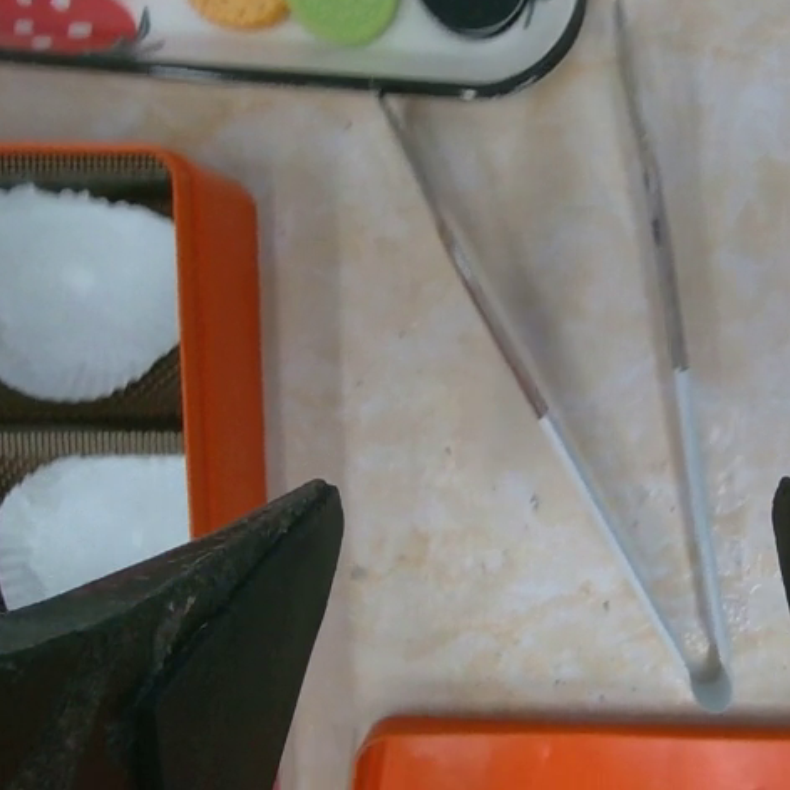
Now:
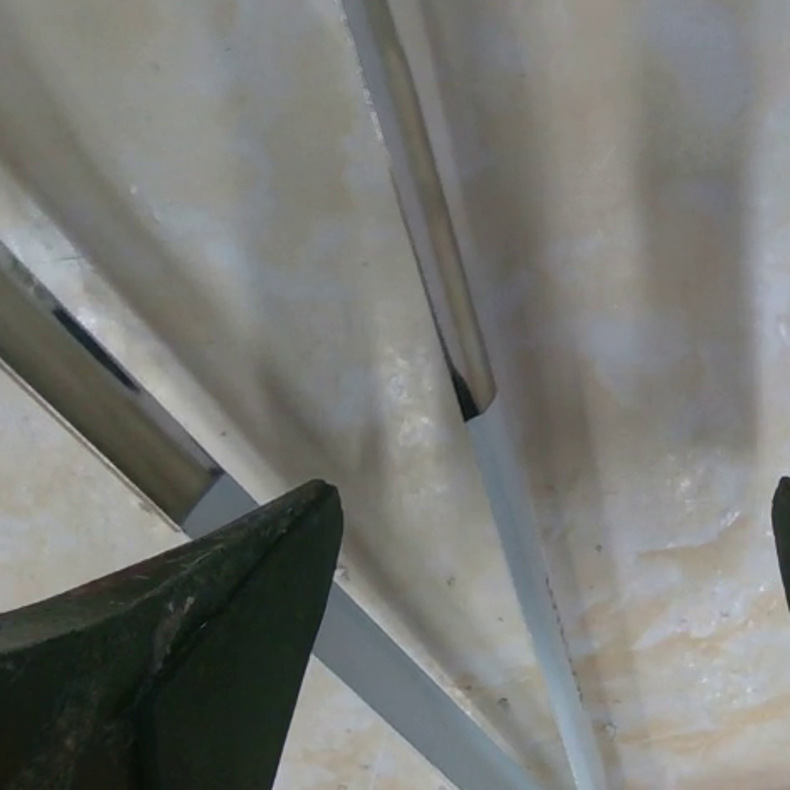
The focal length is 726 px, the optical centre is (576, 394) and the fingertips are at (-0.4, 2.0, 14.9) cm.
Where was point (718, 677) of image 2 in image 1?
[730, 606]
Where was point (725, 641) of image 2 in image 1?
[738, 582]
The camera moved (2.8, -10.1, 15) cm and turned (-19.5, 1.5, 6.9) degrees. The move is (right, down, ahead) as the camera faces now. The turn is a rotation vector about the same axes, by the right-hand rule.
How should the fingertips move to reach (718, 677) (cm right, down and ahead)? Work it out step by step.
Match in image 1: (730, 606)
Lens distortion: small
With the camera's turn undone = (730, 606) rotated by (19.5, -1.5, -6.9) degrees = (714, 335)
Parallax in y = 335 - 677 = -342 px
Pixels from centre = 335 - 394 = -59 px
Depth = (focal length * move down - pixels from centre * move ahead) / parallax = (726 * (-10.1) - (-59) * 15) / (-342) = (-7332.6 - (-885)) / (-342) = -6447.6 / (-342) = 18.9 cm
Right of the camera = (x - centre x) * depth / focal length = (718 - 576) * 18.9 / 726 = 3.7 cm
Down from the camera = (y - centre y) * depth / focal length = (677 - 394) * 18.9 / 726 = 7.4 cm
From the fingertips = (right, down, depth) - fingertips = (3.7, 7.4, 18.9) - (-0.4, 2.0, 14.9) = (4.1, 5.4, 4.0) cm
If I closed now, would that point be between the fingertips? no
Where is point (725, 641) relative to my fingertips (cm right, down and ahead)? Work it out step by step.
Match in image 1: (738, 582)
Lens distortion: small
With the camera's turn undone = (738, 582) rotated by (19.5, -1.5, -6.9) degrees = (720, 312)
Parallax in y = 312 - 641 = -329 px
Pixels from centre = 312 - 394 = -82 px
Depth = (focal length * move down - pixels from centre * move ahead) / parallax = (726 * (-10.1) - (-82) * 15) / (-329) = (-7332.6 - (-1230)) / (-329) = -6102.6 / (-329) = 18.5 cm
Right of the camera = (x - centre x) * depth / focal length = (725 - 576) * 18.5 / 726 = 3.8 cm
Down from the camera = (y - centre y) * depth / focal length = (641 - 394) * 18.5 / 726 = 6.3 cm
From the fingertips = (right, down, depth) - fingertips = (3.8, 6.3, 18.5) - (-0.4, 2.0, 14.9) = (4.2, 4.3, 3.6) cm
If I closed now, would that point be between the fingertips? no
